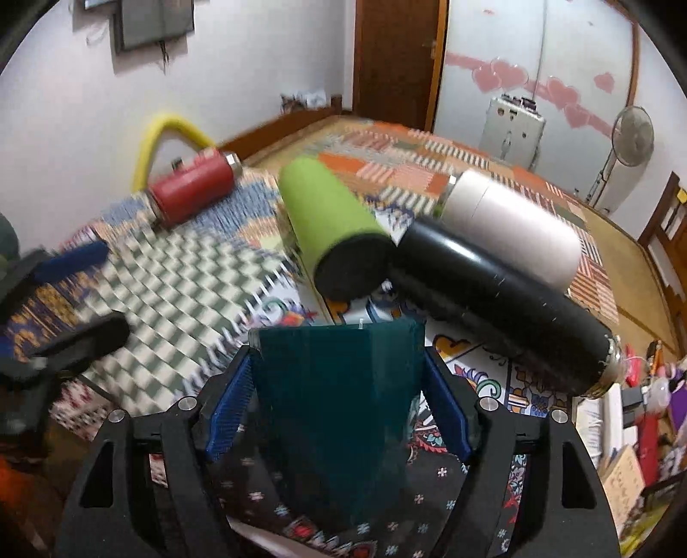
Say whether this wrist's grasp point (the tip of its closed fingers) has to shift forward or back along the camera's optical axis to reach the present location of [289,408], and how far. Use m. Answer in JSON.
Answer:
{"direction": "back", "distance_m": 0.037}

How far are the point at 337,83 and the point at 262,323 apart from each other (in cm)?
277.0

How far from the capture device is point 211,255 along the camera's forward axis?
0.801 feet

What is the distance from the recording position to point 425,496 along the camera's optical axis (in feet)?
0.365

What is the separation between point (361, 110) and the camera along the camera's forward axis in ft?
7.737

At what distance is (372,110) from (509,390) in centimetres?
287.8

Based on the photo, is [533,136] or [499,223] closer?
[499,223]

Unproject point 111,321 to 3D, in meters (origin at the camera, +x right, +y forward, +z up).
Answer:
(-0.088, 0.076, -0.014)

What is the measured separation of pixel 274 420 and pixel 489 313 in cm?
14.2

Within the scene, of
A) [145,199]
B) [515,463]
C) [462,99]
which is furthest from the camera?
[462,99]

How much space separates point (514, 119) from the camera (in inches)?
42.00

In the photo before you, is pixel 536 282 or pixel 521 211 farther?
pixel 521 211

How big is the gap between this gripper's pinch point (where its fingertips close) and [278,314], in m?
0.083

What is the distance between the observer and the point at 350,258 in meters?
0.174

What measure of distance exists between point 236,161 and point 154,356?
259mm

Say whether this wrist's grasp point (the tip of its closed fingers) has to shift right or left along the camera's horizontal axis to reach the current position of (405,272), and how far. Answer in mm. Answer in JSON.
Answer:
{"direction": "right", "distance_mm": 48}

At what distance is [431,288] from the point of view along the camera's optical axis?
0.570 feet

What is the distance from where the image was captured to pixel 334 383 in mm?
83

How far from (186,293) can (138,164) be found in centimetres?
117.1

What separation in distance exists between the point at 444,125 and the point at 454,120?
10.1cm

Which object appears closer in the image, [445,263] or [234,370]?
[234,370]

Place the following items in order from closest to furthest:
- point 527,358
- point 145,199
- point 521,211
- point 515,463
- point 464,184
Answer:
1. point 515,463
2. point 527,358
3. point 521,211
4. point 464,184
5. point 145,199

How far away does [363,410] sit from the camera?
0.081 metres

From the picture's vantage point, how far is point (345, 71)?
6.849ft

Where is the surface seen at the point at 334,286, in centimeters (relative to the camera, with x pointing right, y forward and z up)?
(-0.1, 18.8, -0.2)

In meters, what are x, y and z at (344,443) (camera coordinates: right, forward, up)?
(0.003, 0.084, -0.057)

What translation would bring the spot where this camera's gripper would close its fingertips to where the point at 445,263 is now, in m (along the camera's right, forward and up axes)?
(0.071, 0.033, 0.050)
